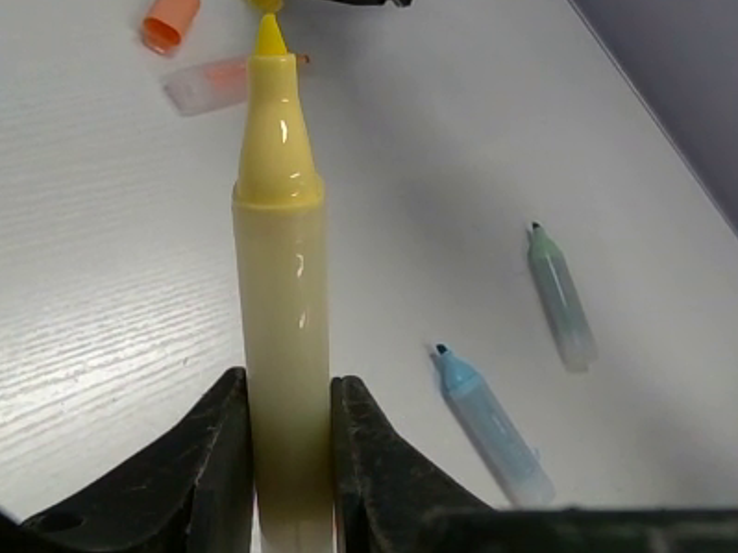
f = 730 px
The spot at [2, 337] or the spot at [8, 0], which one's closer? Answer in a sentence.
That's the spot at [2, 337].
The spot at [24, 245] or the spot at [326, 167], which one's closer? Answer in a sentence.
That's the spot at [24, 245].
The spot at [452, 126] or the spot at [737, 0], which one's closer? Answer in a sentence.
That's the spot at [452, 126].
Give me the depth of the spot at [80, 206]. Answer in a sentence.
That's 13.4 in.
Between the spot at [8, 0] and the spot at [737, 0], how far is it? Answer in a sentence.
The distance is about 23.9 in.
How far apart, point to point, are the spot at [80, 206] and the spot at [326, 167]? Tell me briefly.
~6.0 in
